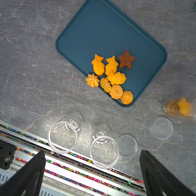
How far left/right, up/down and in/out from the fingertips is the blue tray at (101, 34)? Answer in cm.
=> 2.5 centimeters right; 9.4 centimeters up; 33.8 centimeters forward.
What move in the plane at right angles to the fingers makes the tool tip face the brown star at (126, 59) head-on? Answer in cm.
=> 9.9 centimeters right; 2.8 centimeters up.
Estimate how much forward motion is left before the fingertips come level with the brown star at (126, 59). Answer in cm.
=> Approx. 28.5 centimeters.
